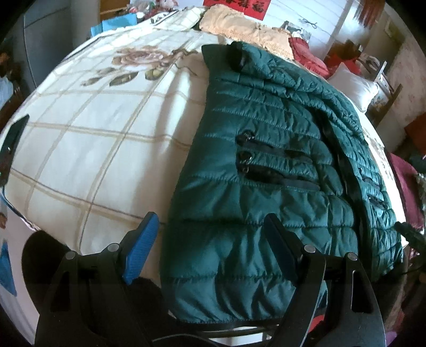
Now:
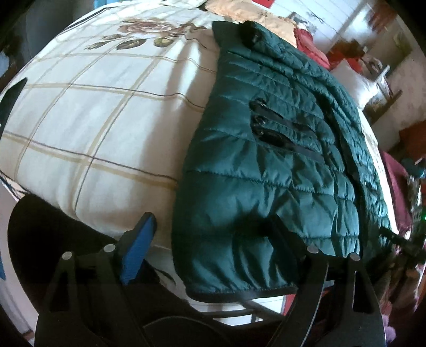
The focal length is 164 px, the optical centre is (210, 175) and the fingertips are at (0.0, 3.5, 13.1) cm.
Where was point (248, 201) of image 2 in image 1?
[229, 246]
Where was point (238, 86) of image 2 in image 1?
[224, 121]
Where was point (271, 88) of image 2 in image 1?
[261, 114]
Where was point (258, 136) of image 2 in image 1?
[244, 174]
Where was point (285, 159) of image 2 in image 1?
[272, 196]
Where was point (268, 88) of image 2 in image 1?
[258, 115]
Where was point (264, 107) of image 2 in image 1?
[252, 140]
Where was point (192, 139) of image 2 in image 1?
[176, 187]
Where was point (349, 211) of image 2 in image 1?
[345, 239]
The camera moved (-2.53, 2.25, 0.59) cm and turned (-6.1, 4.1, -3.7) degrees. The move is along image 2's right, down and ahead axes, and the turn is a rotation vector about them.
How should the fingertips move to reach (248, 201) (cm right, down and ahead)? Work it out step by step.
Match in image 1: (229, 246)
Lens distortion: small
Without the rotation = (229, 246) rotated by (6.1, -4.1, 3.7) degrees = (213, 226)
Shift in x = 213 − 248 = -35 px
Pixels from centre = 213 − 210 = 3 px
Depth = (focal length × move right − pixels from centre × move ahead) / shift = (164 × (-2.53) − 3 × 0.59) / (-35) = (-414.92 − 1.77) / (-35) = -416.69 / (-35) = 11.9 cm
Right of the camera ≈ 2.9 cm
Down from the camera ≈ 2.0 cm
Offset = (right, down, depth) − fingertips = (2.9, 2.0, 11.9) − (0.0, 3.5, 13.1) = (2.9, -1.5, -1.2) cm
Would the fingertips close on that exact spot? maybe
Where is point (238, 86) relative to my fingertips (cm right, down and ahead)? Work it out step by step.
Match in image 1: (224, 121)
Lens distortion: too large to triangulate
Depth by eye ≈ 17.7 cm
Right of the camera ≈ 3.4 cm
Down from the camera ≈ -10.8 cm
Offset = (right, down, depth) − fingertips = (3.4, -10.8, 17.7) − (0.0, 3.5, 13.1) = (3.4, -14.3, 4.6) cm
Would the fingertips close on that exact spot? no
